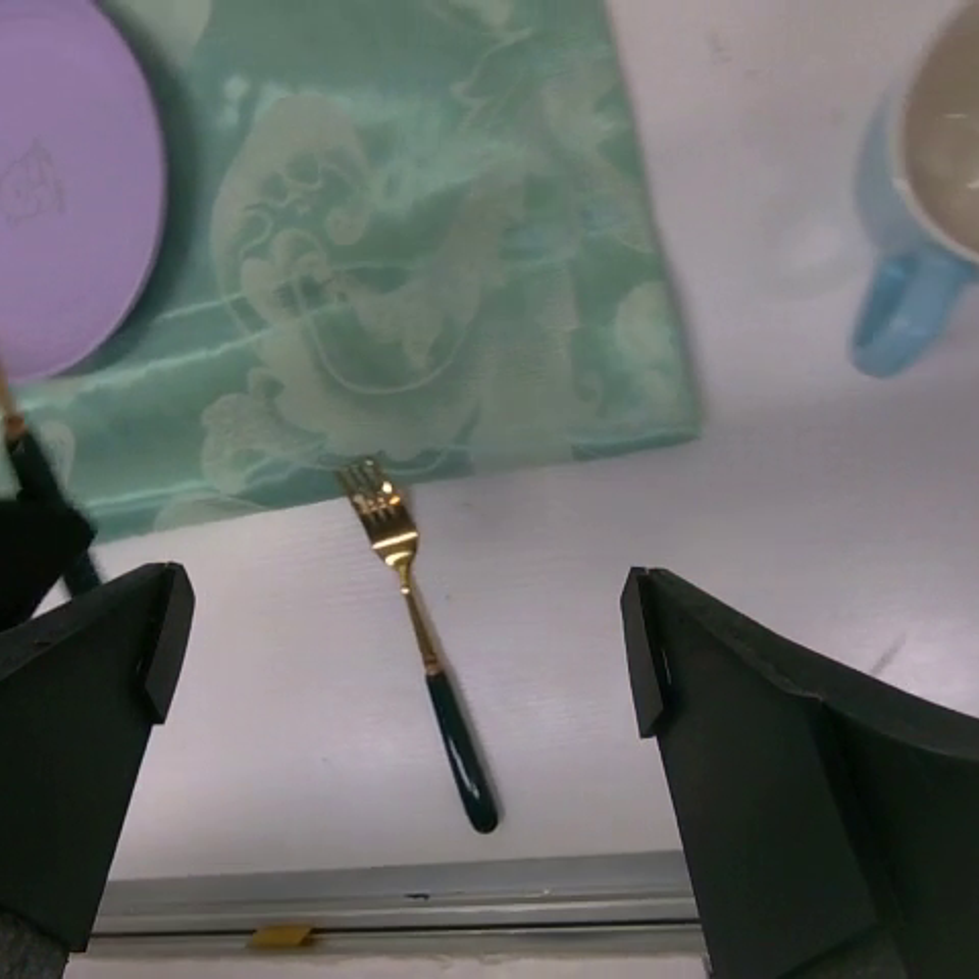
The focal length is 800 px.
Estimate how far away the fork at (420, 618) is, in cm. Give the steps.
True span ~ 18.7 cm
Edges: (361, 460), (498, 821)
Span in pixels = sqrt((498 - 361)**2 + (821 - 460)**2) = 386 px
Depth = focal length * true span / span in pixels = 800 * 18.7 / 386 = 38.8 cm
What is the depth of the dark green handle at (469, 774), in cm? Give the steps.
True span ~ 8.2 cm
Edges: (435, 672), (488, 831)
Span in pixels = sqrt((488 - 435)**2 + (831 - 672)**2) = 168 px
Depth = focal length * true span / span in pixels = 800 * 8.2 / 168 = 39.0 cm
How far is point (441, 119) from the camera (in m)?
0.347
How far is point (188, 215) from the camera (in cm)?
38.8
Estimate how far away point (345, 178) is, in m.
0.363
